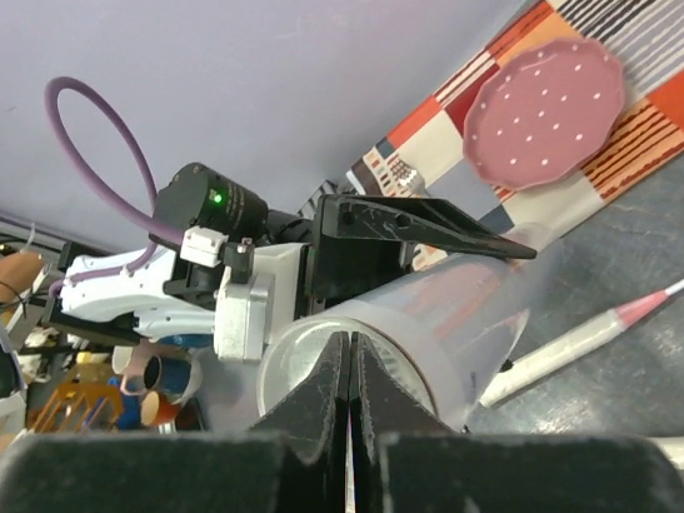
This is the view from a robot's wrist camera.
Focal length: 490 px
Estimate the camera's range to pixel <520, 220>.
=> 57.0 centimetres
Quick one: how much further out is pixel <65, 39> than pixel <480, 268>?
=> 33.2 centimetres
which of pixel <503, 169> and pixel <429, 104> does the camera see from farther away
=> Pixel <429, 104>
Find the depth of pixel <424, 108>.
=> 73.5 centimetres
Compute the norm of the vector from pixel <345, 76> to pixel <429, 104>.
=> 13.3 centimetres
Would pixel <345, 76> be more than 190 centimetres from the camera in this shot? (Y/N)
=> N
